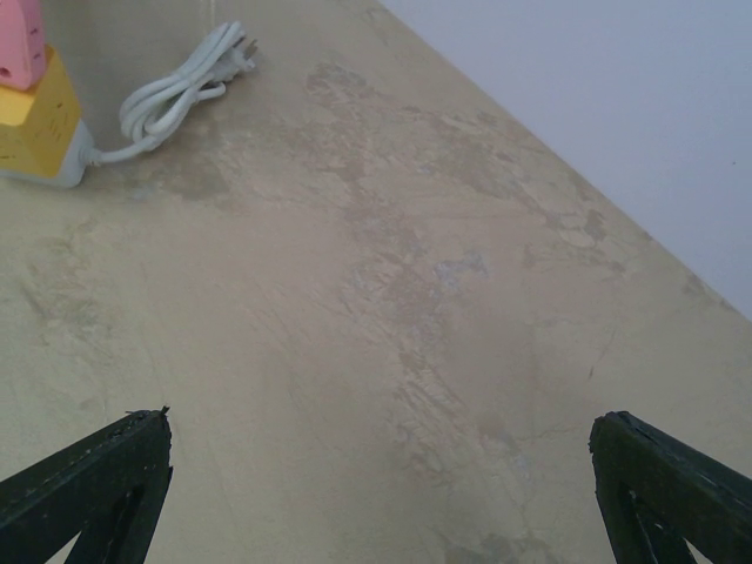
Query: Which way, right or left, must a person slide the pink plug at (21, 32) in this image to put it in line with the gripper?
Result: right
Query: Relative to the gripper, is the yellow cube at (40, 118) on the right?
Result: nope
Query: Which vertical direction in the frame moves the gripper away from the pink plug at (21, 32)?
Result: down
Query: On screen, must the pink plug at (21, 32) move down or up to reach the yellow cube at (40, 118)?
Result: down
